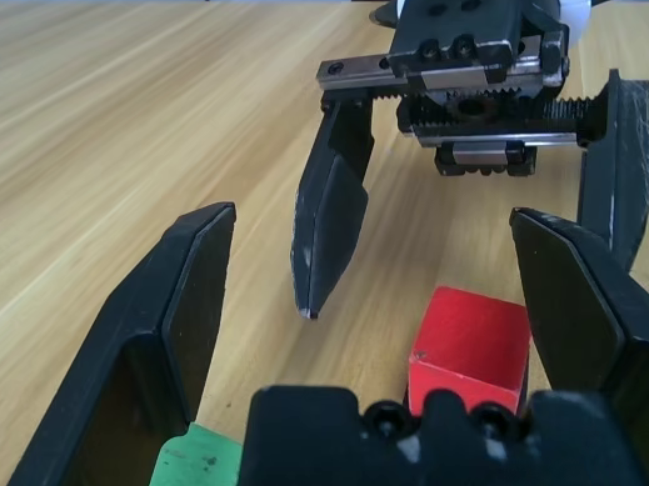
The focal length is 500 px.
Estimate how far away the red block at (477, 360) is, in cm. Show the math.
Physical size ≈ 4.0 cm
Edges: (414, 347), (523, 370)
Size in the image = sqrt((523 - 414)^2 + (370 - 347)^2) = 111 px
Depth = focal length * physical size / size in the image = 500 * 4.0 / 111 = 18.0 cm
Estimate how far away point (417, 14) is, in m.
0.16
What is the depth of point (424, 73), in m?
0.16
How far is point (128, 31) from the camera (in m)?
0.72
